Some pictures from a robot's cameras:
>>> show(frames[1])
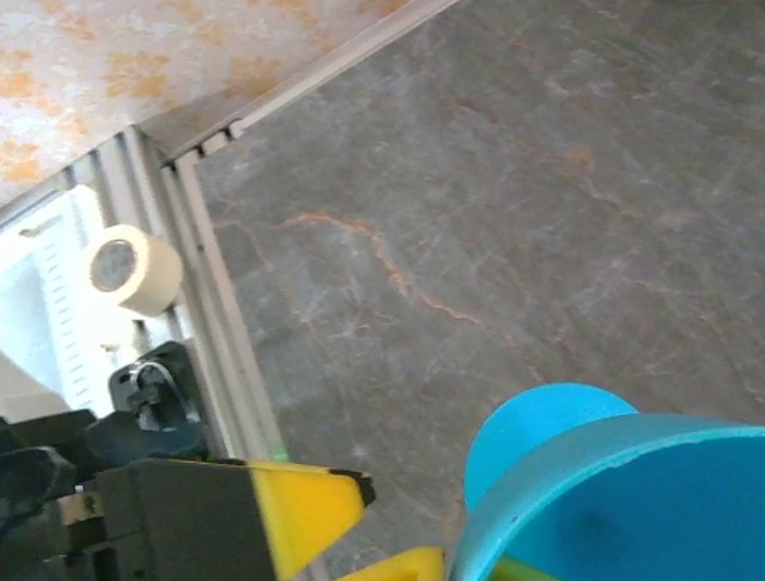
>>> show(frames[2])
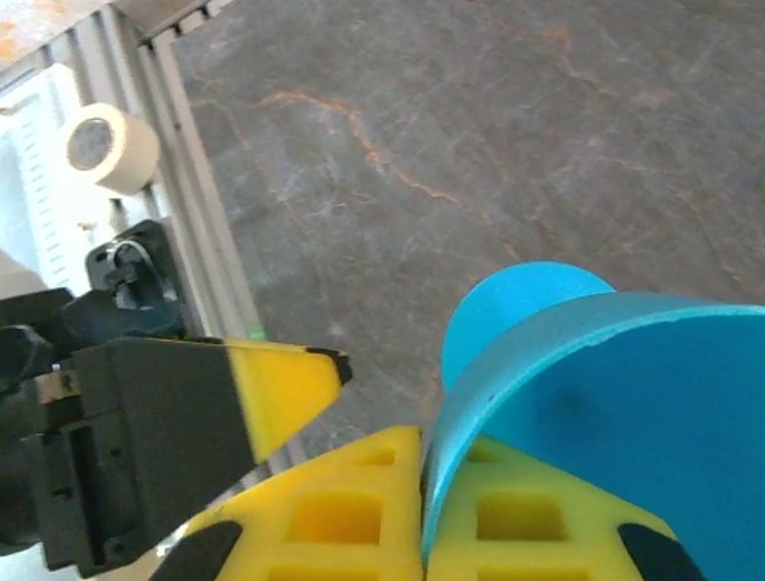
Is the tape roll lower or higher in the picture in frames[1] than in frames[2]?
lower
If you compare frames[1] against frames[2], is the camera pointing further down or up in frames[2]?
down
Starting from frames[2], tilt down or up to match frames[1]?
up
